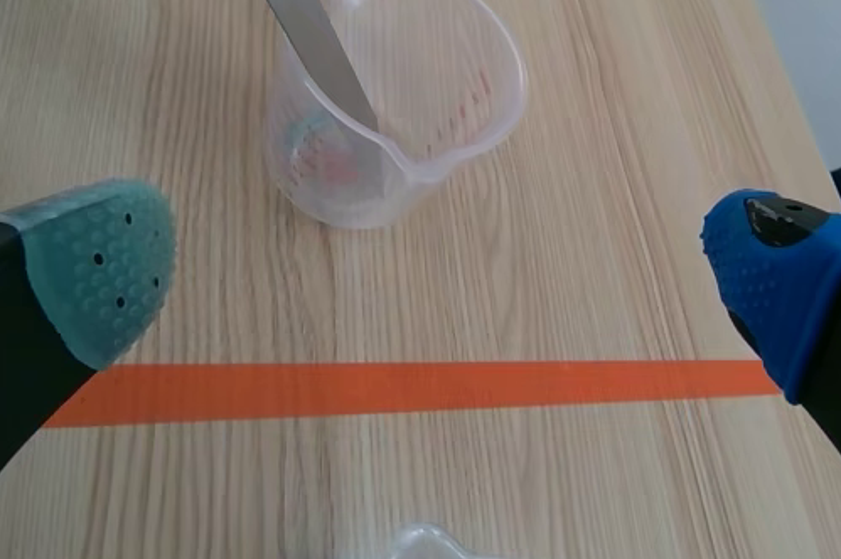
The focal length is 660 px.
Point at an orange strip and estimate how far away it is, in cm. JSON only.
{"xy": [130, 393], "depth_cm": 22.4}
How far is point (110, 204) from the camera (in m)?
0.091
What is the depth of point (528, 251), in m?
0.337
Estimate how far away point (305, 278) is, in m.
0.274
